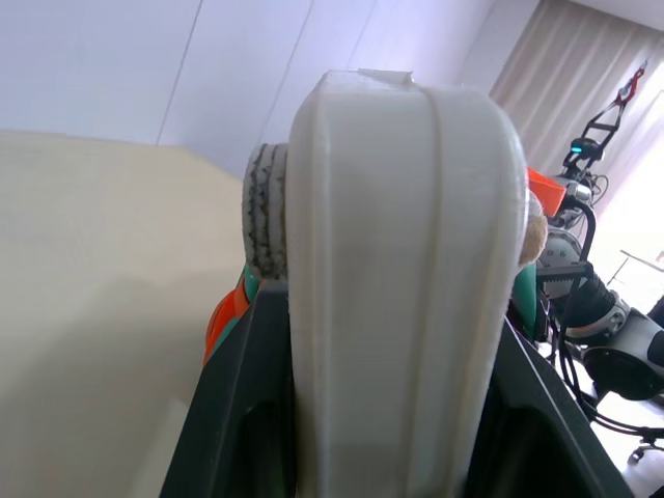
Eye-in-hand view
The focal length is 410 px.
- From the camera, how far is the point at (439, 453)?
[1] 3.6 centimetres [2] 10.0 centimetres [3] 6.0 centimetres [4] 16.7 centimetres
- 3
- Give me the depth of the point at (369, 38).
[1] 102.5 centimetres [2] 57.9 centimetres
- 1
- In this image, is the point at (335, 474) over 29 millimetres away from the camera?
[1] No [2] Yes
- 2
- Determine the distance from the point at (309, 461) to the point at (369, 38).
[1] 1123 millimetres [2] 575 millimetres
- 1
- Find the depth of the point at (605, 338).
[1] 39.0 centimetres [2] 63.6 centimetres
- 1
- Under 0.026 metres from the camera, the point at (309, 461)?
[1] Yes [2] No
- 2
